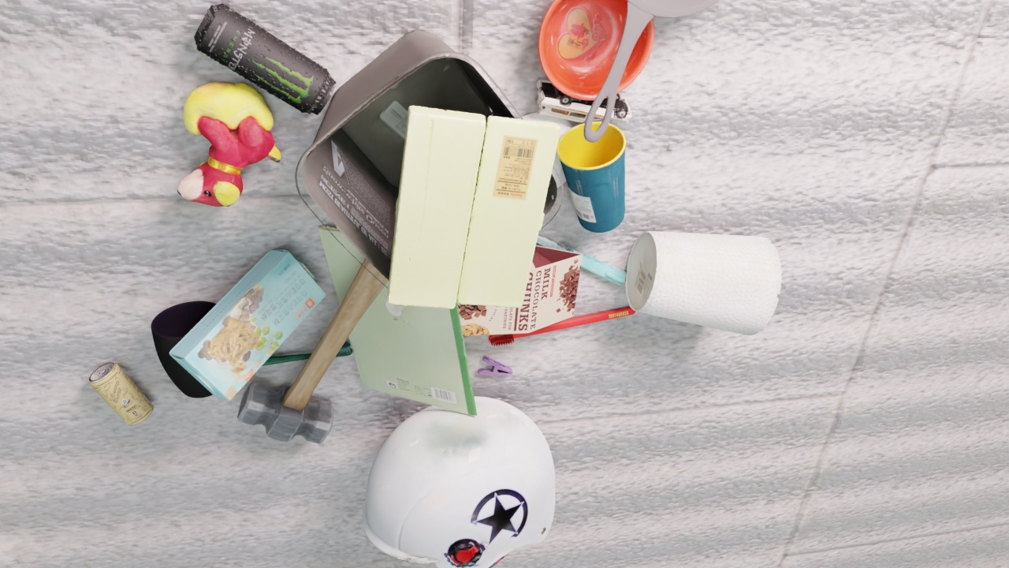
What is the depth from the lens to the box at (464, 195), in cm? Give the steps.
Opposite edges: (472, 113), (448, 309)
Real size parallel to the image plane ≈ 17.6 cm
Apparent size = sqrt((472 - 448)^2 + (309 - 113)^2) = 197 px
Focal length ≈ 720 px
Distance from the camera = focal length * real size / apparent size = 720 * 17.6 / 197 = 64.3 cm
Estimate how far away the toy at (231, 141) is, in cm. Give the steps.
Opposite edges: (228, 82), (228, 206)
Real size parallel to the image plane ≈ 13.4 cm
Apparent size = 206 - 82 = 124 px
Distance from the camera = focal length * real size / apparent size = 720 * 13.4 / 124 = 77.8 cm
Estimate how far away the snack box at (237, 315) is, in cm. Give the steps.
Opposite edges: (306, 268), (196, 380)
Real size parallel to the image plane ≈ 18.3 cm
Apparent size = sqrt((306 - 196)^2 + (380 - 268)^2) = 157 px
Distance from the camera = focal length * real size / apparent size = 720 * 18.3 / 157 = 83.9 cm
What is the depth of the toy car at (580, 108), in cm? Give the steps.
Opposite edges: (536, 96), (630, 116)
Real size parallel to the image plane ≈ 11.1 cm
Apparent size = sqrt((630 - 536)^2 + (116 - 96)^2) = 96 px
Distance from the camera = focal length * real size / apparent size = 720 * 11.1 / 96 = 83.2 cm
